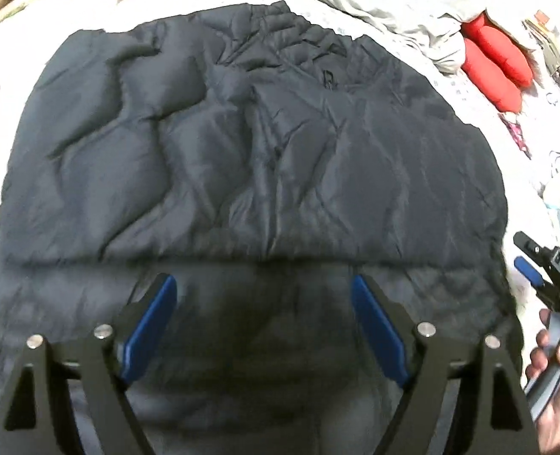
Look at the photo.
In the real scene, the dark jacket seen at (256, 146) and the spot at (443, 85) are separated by 48 cm, point to point.
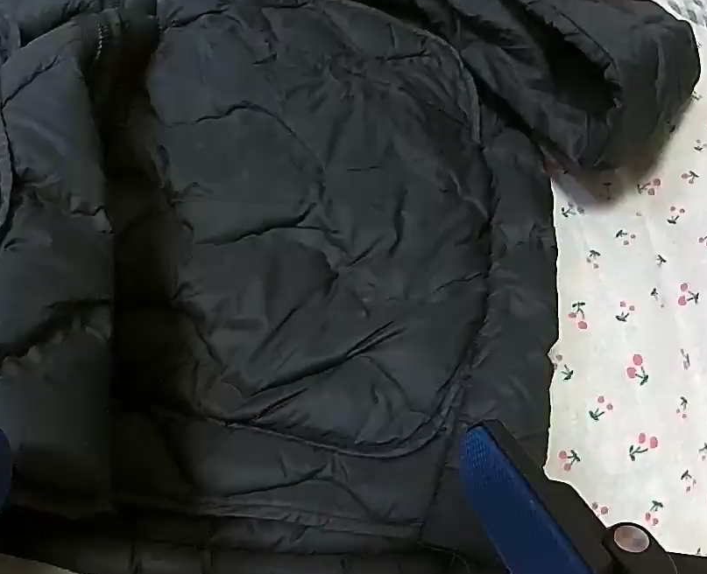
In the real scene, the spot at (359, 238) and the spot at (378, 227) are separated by 1 cm, point to point.
